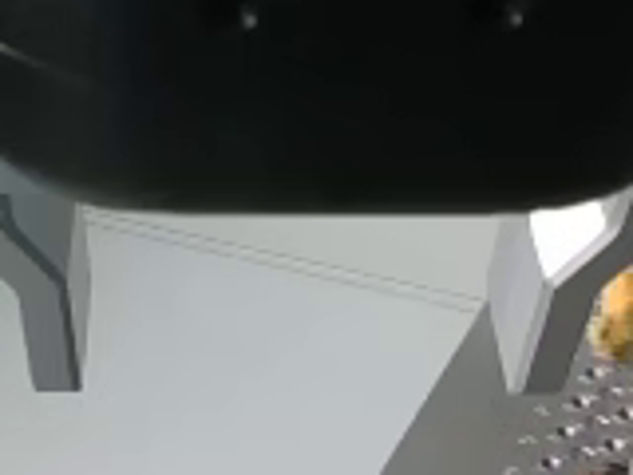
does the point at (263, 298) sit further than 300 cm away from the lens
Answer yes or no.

no

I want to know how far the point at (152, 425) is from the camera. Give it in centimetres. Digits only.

156.2

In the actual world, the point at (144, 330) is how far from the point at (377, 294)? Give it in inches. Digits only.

13.4

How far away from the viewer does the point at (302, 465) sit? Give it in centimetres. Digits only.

149.0

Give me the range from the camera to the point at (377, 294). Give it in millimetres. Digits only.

1747

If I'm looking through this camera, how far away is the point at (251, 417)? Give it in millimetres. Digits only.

1558

